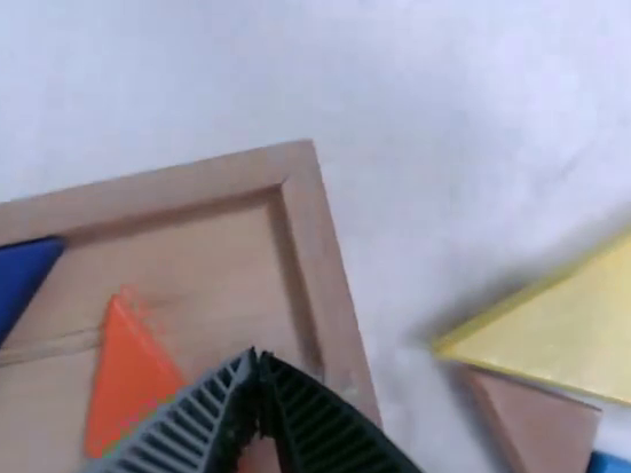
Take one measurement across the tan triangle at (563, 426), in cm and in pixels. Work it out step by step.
True size: about 2.5 cm
Opposite edges: (506, 459), (596, 409)
Size in the image = sqrt((596 - 506)^2 + (459 - 409)^2) = 103 px
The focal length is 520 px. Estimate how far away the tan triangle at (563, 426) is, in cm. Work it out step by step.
Distance = focal length * true size / size in the image = 520 * 2.5 / 103 = 12.6 cm
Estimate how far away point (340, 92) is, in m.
0.121
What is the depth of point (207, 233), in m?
0.123
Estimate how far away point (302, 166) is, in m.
0.121
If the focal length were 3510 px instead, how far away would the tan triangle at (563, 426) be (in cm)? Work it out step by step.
Distance = focal length * true size / size in the image = 3510 * 2.5 / 103 = 85.2 cm
